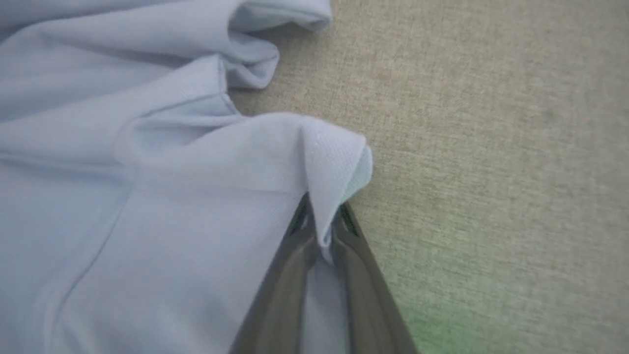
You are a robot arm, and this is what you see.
The range from the camera to the surface at (x=445, y=340) is 8 centimeters.
The distance from the surface at (x=462, y=242) to the surface at (x=512, y=114) is 5 centimeters.
The direct distance between the surface at (x=408, y=167) and the surface at (x=522, y=215) works out to 4 centimeters.
From the lens, the surface at (x=409, y=121) is about 10 centimeters away.
The estimated depth of the surface at (x=408, y=167) from the camera is 9 centimeters.
In this image, the depth of the surface at (x=512, y=114) is roughly 9 centimeters.
Along the camera's viewing axis, the surface at (x=583, y=133) is 9 centimeters out.
